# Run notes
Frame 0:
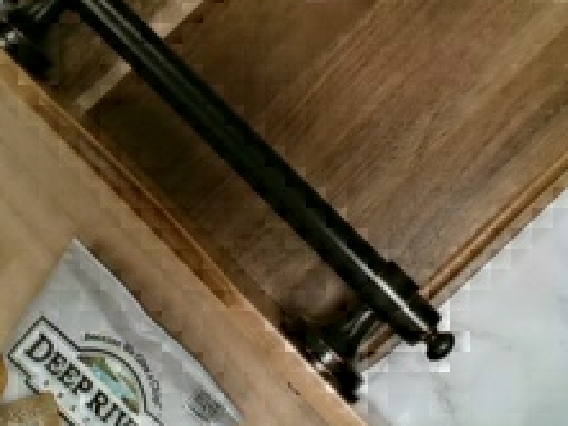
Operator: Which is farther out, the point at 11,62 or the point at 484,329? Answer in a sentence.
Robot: The point at 484,329 is farther.
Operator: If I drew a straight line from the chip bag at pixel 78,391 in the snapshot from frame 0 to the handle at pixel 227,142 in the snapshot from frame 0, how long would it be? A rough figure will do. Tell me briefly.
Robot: ~15 centimeters
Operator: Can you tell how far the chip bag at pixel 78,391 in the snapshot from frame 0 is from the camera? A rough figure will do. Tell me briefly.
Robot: Close to 41 centimeters.
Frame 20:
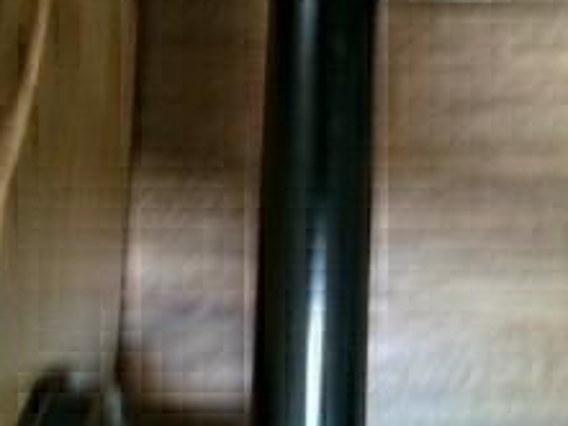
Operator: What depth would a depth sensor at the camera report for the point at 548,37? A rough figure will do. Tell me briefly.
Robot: Approximately 22 centimeters.
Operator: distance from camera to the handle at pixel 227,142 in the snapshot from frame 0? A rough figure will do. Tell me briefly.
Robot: 39 centimeters from the camera.
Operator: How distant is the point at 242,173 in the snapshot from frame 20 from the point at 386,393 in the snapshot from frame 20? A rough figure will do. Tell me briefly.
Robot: Roughly 7 centimeters.
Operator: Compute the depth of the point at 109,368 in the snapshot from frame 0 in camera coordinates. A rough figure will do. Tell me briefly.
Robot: About 41 centimeters.
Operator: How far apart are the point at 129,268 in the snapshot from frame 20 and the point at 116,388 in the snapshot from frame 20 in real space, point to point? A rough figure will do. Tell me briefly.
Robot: Straight line: 3 centimeters.
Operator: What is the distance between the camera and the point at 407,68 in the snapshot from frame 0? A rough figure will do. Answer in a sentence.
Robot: I'd say 45 centimeters.
